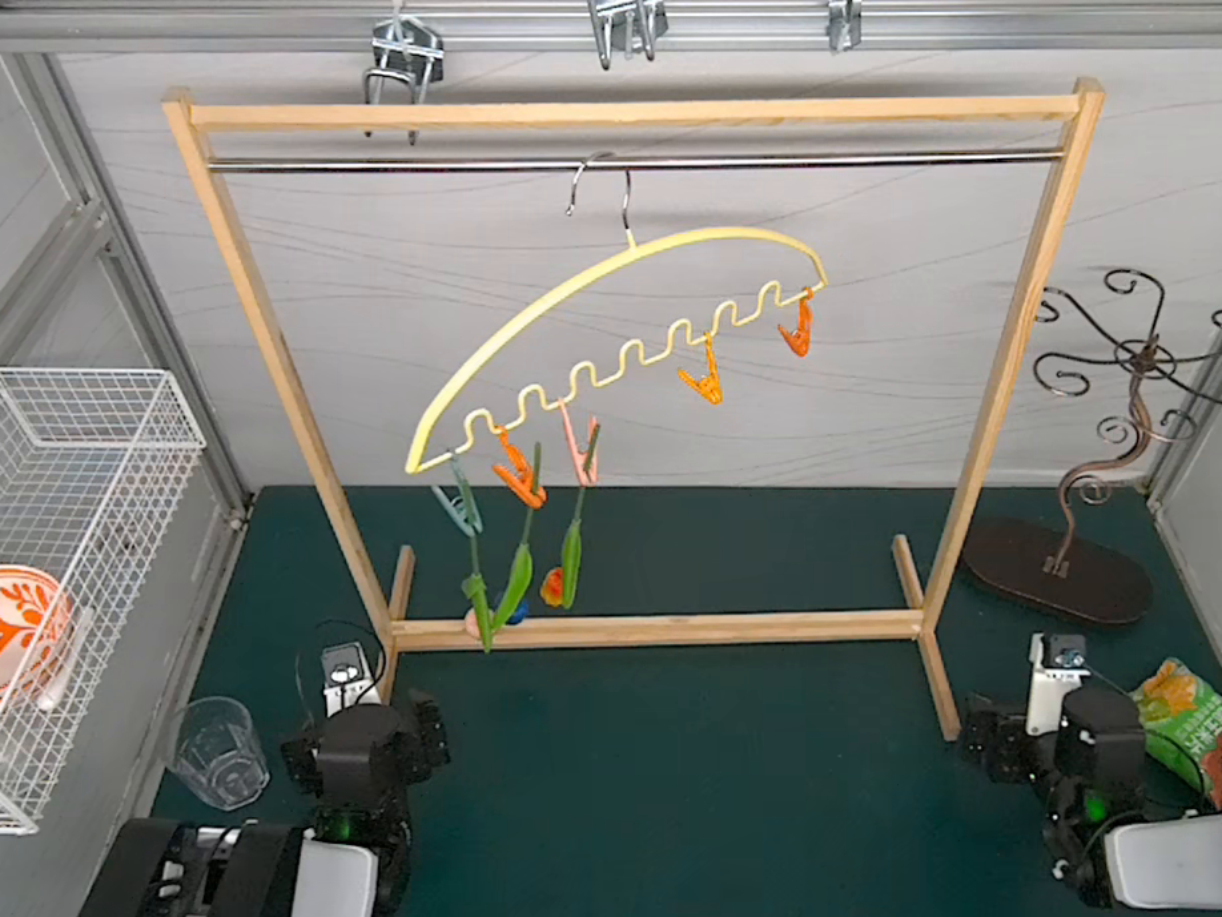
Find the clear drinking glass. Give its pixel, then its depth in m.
(218, 755), 0.971 m
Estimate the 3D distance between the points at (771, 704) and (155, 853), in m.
0.652
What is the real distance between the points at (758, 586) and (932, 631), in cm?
20.5
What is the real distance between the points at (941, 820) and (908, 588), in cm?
26.6
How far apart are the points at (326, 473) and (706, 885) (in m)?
0.511
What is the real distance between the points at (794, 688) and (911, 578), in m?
0.206
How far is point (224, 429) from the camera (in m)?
1.194
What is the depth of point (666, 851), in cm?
92.6
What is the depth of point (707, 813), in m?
0.955
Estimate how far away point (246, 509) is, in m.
1.263
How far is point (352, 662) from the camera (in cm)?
82.6
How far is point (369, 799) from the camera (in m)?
0.731
